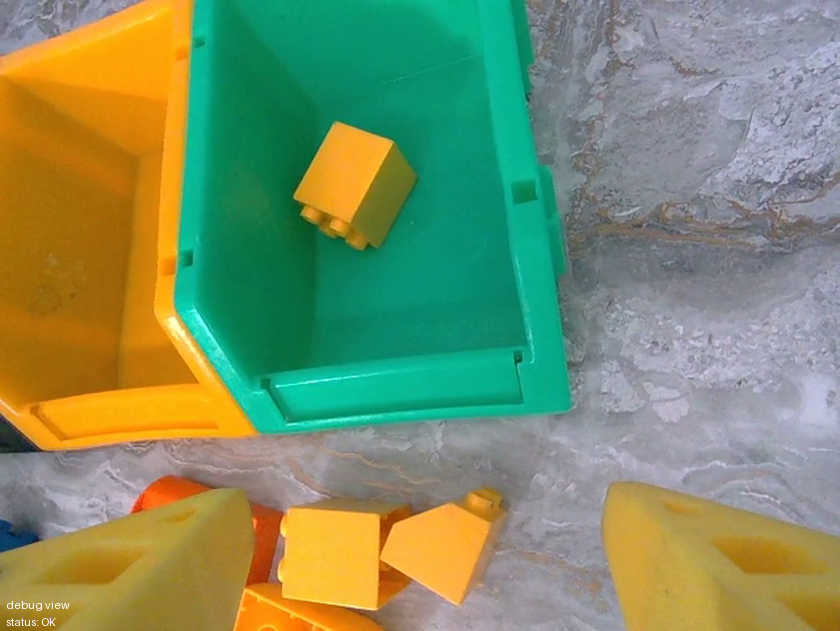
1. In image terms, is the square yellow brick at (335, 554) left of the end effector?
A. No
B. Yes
B
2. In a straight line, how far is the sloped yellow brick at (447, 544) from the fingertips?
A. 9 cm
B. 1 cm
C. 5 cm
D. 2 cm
A
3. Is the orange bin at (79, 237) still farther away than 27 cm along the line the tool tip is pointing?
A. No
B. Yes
A
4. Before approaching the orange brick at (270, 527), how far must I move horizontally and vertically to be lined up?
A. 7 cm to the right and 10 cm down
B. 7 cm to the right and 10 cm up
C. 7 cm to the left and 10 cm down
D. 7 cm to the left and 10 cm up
C
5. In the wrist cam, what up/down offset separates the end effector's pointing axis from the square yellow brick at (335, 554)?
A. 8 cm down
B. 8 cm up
A
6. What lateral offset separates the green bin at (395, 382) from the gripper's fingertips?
1 cm to the left
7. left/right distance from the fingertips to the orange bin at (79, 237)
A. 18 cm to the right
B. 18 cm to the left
B
